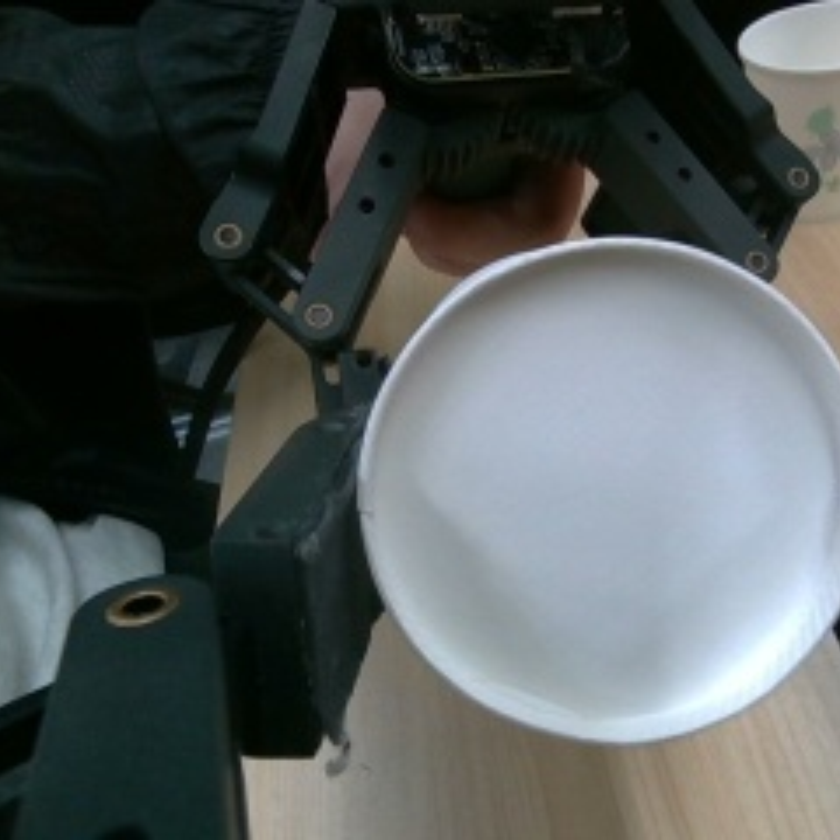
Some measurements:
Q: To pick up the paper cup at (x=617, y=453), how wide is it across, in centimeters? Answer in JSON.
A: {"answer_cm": 5.4}
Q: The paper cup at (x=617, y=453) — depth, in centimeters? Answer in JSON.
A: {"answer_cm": 8.4}
